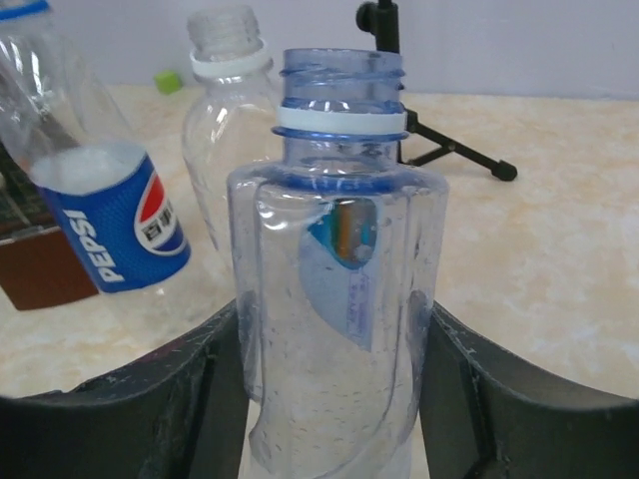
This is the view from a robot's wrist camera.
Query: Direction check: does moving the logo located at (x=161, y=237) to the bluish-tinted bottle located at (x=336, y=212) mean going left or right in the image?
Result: right
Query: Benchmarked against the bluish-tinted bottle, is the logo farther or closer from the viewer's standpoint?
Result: farther
